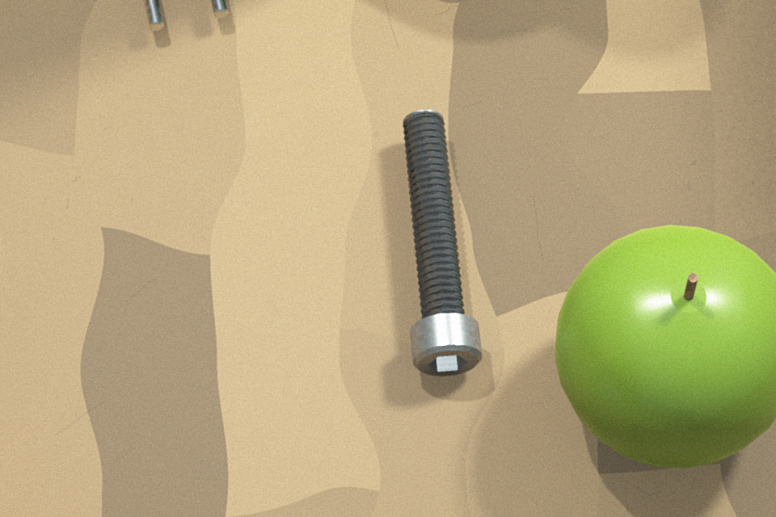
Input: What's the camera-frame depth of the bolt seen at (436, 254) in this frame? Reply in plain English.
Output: I'd say 61.1 cm.
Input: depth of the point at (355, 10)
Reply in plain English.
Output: 66.5 cm or so.
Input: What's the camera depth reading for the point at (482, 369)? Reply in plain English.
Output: About 61.1 cm from the camera.
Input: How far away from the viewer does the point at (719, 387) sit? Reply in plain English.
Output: The point at (719, 387) sits about 55.4 cm away.
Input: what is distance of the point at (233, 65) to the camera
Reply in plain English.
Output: I'd say 65.6 cm.
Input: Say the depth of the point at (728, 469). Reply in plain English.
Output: Estimated at 59.7 cm.
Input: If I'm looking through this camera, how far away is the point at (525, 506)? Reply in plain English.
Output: Around 59.3 cm.
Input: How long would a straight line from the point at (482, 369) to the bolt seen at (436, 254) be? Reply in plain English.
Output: 3.3 cm or so.
